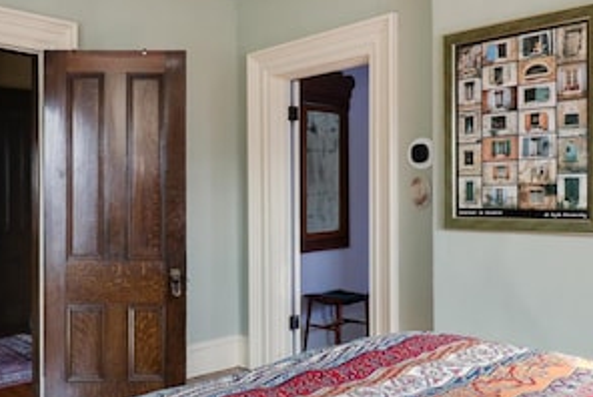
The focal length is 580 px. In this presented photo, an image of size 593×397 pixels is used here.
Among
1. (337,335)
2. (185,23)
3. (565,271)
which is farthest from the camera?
(337,335)

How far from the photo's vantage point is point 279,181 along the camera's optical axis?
3.91m

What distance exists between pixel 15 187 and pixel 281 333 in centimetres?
269

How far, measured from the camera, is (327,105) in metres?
4.67

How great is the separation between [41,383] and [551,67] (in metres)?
2.80

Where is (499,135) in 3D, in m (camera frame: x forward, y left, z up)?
(2.73, -0.83, 0.26)

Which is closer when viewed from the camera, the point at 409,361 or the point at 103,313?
the point at 409,361

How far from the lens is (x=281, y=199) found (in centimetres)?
392

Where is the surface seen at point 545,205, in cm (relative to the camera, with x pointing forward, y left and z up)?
(261, -97, -3)

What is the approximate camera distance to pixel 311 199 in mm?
4544

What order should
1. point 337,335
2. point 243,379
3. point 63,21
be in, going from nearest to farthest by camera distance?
point 243,379, point 63,21, point 337,335

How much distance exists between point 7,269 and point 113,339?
2.34m

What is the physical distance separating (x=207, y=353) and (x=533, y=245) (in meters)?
2.12

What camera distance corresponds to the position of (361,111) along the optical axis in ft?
16.4

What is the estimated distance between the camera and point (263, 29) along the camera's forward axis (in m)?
3.91

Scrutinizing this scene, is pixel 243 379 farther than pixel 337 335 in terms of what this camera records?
No

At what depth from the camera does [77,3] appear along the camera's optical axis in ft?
10.3

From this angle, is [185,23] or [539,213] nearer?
[539,213]

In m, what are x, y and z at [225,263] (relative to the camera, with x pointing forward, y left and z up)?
(3.97, 0.50, -0.45)

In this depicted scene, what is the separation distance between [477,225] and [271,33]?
187 centimetres

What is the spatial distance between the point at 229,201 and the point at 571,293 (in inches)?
83.4

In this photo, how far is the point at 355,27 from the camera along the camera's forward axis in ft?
11.1

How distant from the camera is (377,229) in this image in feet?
10.9
